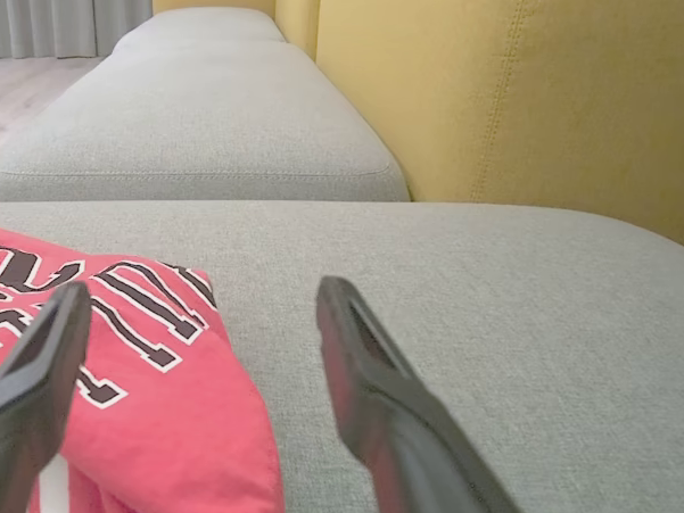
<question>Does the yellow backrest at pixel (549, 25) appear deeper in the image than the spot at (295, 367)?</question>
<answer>Yes.</answer>
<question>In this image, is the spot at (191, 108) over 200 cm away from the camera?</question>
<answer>No.</answer>
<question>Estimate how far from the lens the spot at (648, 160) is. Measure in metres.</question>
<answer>The depth is 0.676 m.</answer>
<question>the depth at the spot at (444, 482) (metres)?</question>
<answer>Somewhere near 0.071 m.</answer>
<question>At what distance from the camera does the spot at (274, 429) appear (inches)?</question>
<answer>About 9.8 in.</answer>
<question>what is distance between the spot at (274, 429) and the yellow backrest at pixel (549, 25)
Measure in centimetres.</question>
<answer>Somewhere around 51.2 cm.</answer>
